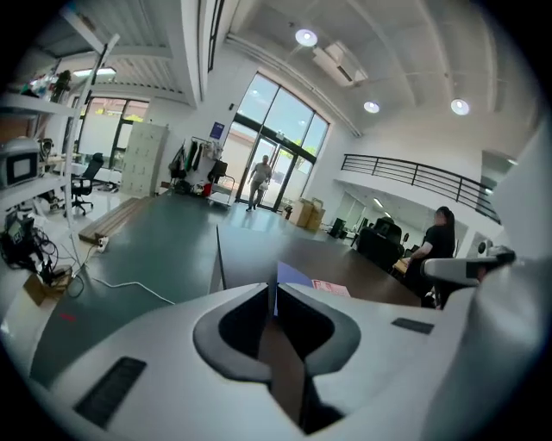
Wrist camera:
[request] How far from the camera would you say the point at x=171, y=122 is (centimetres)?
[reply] about 231.6 cm
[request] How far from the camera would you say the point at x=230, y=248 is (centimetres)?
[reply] about 45.3 cm
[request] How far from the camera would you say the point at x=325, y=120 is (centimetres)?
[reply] about 442.4 cm
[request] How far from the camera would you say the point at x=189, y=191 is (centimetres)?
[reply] about 303.1 cm
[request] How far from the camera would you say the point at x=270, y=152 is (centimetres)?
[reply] about 416.7 cm
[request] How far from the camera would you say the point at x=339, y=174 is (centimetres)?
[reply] about 529.1 cm
